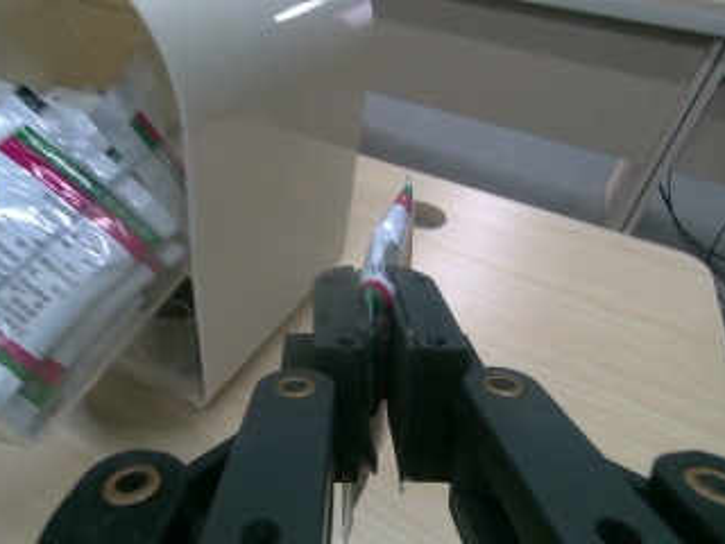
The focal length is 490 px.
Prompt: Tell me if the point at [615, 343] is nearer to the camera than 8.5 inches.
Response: Nope

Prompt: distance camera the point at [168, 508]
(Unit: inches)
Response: It's roughly 2.0 inches from the lens.

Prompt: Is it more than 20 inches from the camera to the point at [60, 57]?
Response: Nope

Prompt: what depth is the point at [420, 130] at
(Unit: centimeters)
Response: The point at [420, 130] sits about 226.3 centimeters away.

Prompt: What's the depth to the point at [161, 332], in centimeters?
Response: Maybe 21.3 centimeters.

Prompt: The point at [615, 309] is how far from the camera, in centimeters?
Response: About 38.9 centimeters from the camera.

